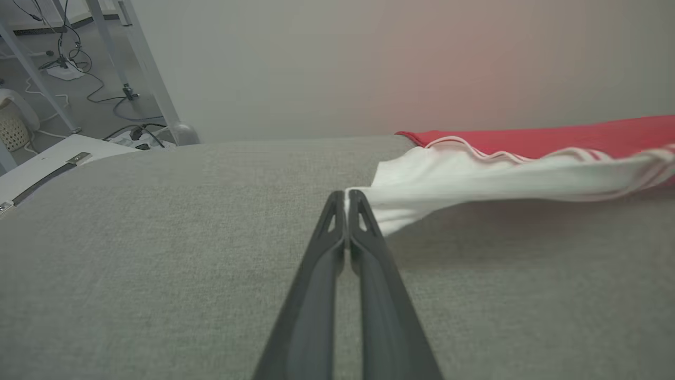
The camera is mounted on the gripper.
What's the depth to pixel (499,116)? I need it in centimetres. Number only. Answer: 48.4
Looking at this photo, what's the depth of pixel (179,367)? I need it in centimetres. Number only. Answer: 11.5
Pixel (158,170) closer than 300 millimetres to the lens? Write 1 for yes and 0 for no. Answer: 1
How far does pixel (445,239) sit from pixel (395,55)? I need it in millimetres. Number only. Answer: 338
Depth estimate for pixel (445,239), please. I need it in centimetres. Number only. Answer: 16.9
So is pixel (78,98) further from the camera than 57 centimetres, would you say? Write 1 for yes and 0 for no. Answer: 1
